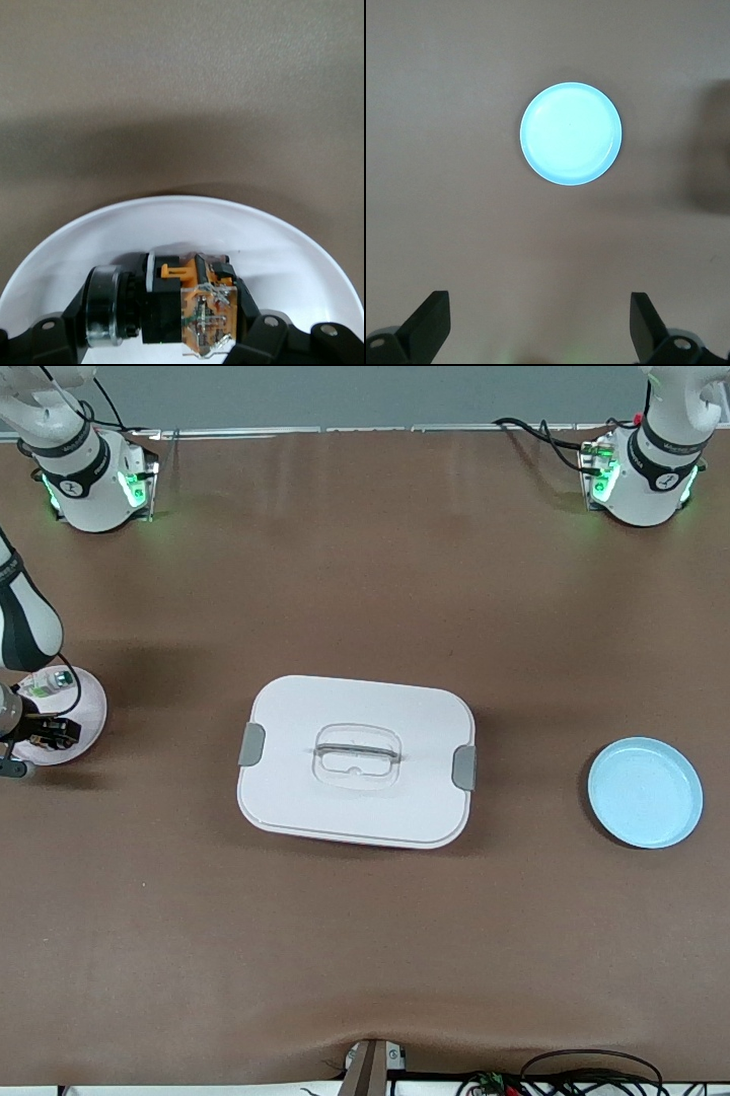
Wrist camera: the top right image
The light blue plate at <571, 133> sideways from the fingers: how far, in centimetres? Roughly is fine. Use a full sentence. Taken left-right from the claw, the light blue plate at <571, 133> is located 3cm to the right.
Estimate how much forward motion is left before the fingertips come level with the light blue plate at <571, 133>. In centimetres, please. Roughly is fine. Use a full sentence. Ignoring sideways offset, the light blue plate at <571, 133> is ahead of the fingertips along the gripper's axis by 42cm.
